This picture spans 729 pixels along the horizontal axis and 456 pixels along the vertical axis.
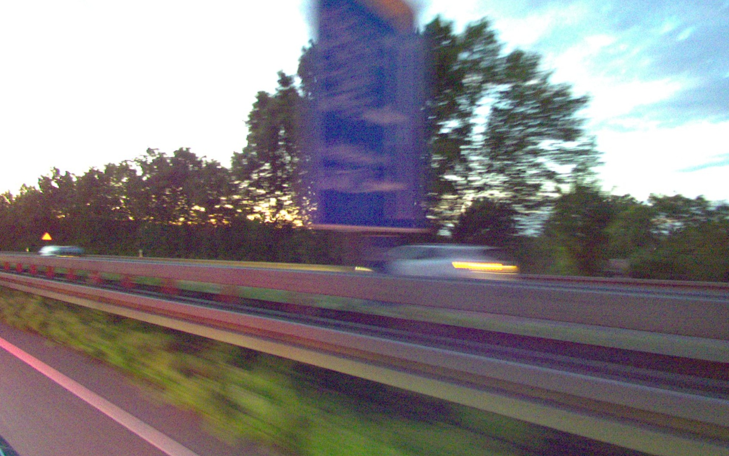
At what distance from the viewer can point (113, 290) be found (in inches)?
266

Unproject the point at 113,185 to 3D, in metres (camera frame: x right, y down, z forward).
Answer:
(-25.41, -4.19, 43.13)

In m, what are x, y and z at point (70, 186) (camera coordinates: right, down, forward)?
(-33.69, -4.65, 48.73)

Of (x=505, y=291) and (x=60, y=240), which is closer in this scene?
(x=505, y=291)

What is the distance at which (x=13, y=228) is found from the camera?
66.6m

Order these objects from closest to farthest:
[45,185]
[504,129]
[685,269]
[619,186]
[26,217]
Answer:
[504,129], [685,269], [619,186], [45,185], [26,217]

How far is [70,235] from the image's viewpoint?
50.1m

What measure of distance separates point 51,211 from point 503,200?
50.8 meters

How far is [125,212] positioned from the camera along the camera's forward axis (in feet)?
140

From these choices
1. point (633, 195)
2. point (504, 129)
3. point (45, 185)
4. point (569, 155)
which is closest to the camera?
point (504, 129)

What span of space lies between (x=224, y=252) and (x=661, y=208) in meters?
48.2

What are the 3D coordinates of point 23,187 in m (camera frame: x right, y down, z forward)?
(-50.69, -5.76, 62.75)

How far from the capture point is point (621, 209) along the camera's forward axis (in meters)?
25.4

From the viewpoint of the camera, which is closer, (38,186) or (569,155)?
(569,155)

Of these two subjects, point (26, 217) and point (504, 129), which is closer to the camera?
point (504, 129)

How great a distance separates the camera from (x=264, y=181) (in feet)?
82.4

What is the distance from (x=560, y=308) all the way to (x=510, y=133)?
648 centimetres

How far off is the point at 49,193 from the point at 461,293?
2159 inches

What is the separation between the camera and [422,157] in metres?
6.05

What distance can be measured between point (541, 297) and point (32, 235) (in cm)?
7206

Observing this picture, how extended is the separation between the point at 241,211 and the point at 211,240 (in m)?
5.15

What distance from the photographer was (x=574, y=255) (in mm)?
26736

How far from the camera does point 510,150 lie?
50.6 ft
